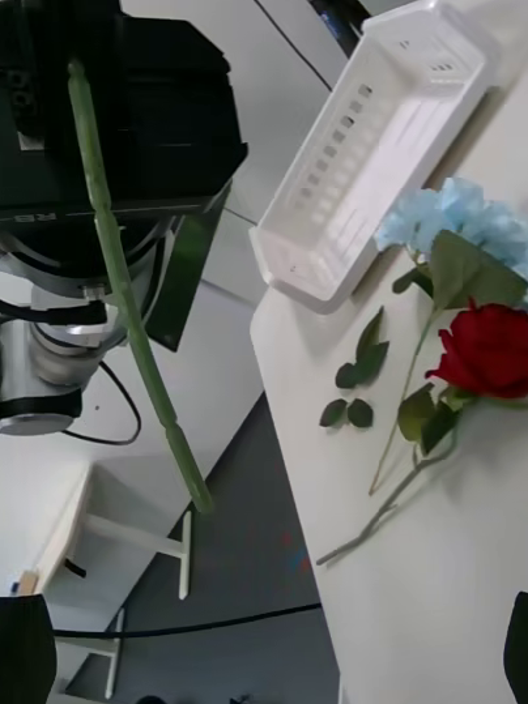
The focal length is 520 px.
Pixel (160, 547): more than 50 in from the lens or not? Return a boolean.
True
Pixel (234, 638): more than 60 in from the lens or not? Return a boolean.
True
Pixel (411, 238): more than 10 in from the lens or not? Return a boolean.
True
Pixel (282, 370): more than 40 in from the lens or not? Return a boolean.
False
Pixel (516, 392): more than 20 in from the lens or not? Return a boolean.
False
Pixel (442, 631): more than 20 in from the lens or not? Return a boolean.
False
